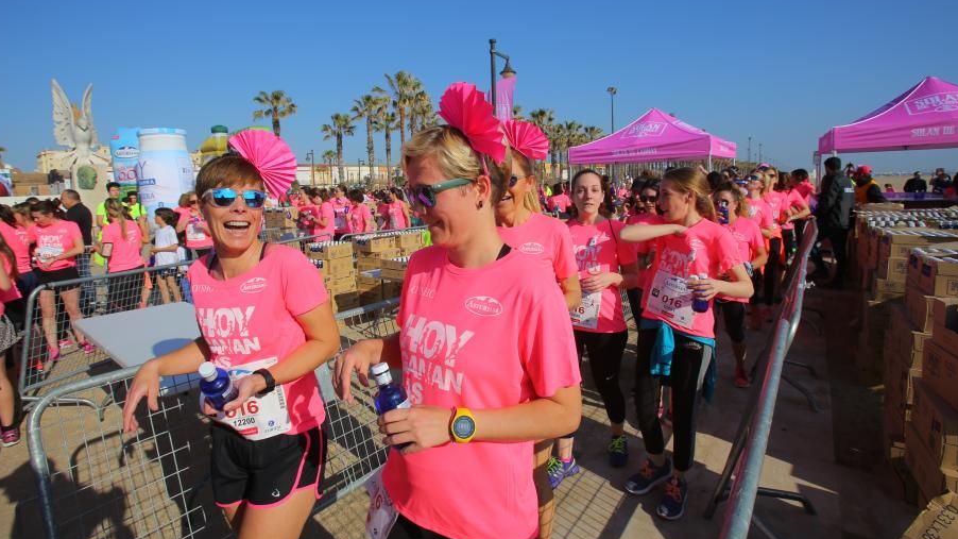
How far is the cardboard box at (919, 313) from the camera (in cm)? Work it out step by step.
Edges: (919, 290), (919, 332)
Physical size ≈ 32.2 cm
Apparent size = 332 − 290 = 42 px
Focal length ≈ 490 px
Distance = focal length × physical size / apparent size = 490 × 32.2 / 42 = 375.7 cm
